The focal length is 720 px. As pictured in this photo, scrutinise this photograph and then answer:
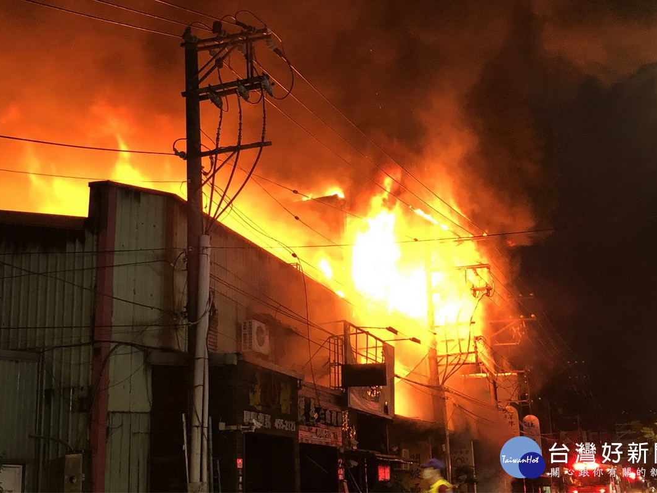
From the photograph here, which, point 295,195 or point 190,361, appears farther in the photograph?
point 295,195

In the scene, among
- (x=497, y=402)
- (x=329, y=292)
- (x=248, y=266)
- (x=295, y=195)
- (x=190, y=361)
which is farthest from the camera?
(x=497, y=402)

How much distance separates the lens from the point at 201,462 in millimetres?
13563

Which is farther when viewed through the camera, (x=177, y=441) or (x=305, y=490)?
(x=305, y=490)

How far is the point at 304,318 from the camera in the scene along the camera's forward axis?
2352cm

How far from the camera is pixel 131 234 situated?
16.7 metres

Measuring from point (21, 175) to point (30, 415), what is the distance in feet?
36.4

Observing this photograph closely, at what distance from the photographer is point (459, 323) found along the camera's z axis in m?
32.1

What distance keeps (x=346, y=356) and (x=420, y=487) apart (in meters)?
4.91

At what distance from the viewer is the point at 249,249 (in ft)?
67.0

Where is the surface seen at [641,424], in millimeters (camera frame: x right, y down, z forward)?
(29934, 17030, 69322)

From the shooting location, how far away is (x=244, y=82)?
1495 cm

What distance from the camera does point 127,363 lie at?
1577cm

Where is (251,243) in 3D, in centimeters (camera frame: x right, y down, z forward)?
(-221, -8, 2062)

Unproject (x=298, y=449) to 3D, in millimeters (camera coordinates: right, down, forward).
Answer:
(-814, 5581, 19802)

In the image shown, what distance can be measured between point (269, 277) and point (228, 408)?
6.14 meters

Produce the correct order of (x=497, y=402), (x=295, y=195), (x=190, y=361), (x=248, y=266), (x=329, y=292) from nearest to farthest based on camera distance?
(x=190, y=361)
(x=248, y=266)
(x=329, y=292)
(x=295, y=195)
(x=497, y=402)

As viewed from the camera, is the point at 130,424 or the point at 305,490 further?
the point at 305,490

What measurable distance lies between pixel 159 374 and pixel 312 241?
13.0 m

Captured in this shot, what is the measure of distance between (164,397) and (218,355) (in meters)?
1.49

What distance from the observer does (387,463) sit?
25945 mm

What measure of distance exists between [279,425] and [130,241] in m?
5.87

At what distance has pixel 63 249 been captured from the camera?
53.7ft
